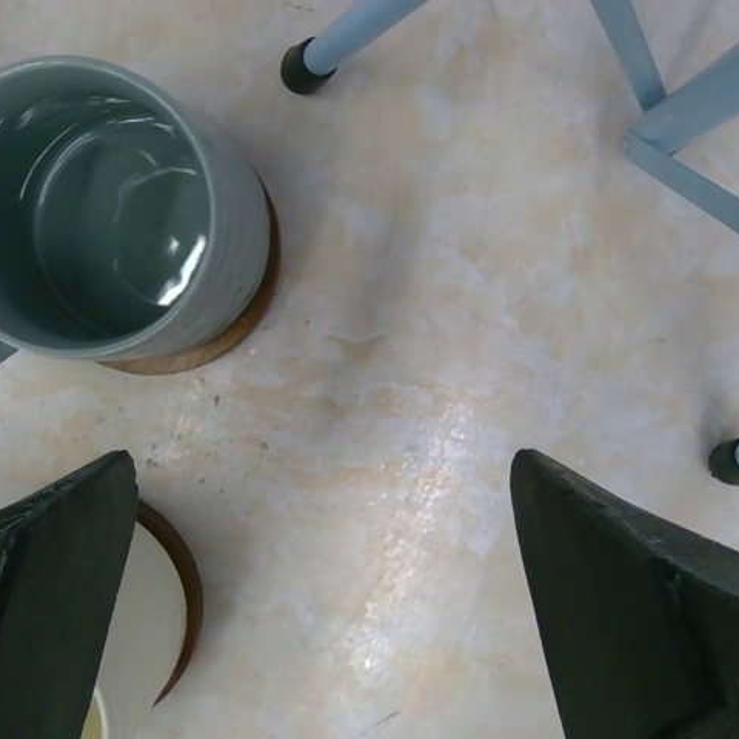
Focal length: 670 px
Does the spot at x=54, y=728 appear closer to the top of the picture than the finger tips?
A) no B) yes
A) no
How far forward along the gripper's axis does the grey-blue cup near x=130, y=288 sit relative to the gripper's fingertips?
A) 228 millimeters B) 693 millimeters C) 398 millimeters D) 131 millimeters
D) 131 millimeters
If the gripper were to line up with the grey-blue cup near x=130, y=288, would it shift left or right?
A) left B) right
A) left
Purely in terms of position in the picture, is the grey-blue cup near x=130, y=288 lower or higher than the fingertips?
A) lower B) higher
B) higher
